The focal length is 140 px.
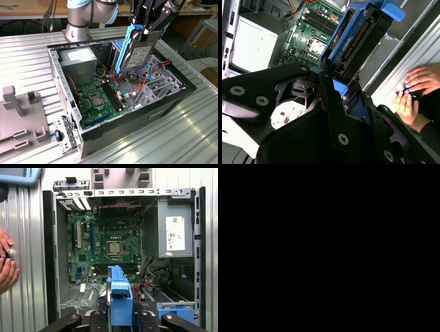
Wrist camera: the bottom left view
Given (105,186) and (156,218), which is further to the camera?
(105,186)

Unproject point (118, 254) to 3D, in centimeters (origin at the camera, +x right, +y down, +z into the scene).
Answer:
(3.1, 1.0, 45.0)

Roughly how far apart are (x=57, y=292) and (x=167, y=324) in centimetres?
26.1

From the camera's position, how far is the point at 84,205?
0.396 m

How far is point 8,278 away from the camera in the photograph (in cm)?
44.1

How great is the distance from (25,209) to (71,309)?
381mm

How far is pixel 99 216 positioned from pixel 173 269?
30.3 centimetres

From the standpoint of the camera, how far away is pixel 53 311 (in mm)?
300

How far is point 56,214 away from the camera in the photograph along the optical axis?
0.312 meters

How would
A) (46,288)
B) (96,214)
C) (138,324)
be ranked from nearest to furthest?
(138,324) → (46,288) → (96,214)

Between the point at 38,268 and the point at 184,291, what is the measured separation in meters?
0.469

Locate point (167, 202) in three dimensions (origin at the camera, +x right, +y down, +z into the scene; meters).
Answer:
(0.135, -0.113, 0.308)

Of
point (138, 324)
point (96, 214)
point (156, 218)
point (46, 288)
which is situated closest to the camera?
point (138, 324)

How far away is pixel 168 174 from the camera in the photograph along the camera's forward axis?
46.2 cm

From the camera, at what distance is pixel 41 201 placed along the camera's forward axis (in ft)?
1.533

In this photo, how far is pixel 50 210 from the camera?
11.60 inches

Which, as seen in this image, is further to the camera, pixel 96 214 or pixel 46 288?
pixel 96 214

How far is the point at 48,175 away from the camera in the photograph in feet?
1.519

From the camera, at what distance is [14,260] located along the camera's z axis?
0.469m

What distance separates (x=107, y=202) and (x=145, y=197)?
89mm

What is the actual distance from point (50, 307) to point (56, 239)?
0.151 m

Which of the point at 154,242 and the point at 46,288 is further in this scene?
the point at 154,242

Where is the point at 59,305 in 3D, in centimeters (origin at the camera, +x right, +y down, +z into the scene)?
(-11.3, 12.3, 30.6)
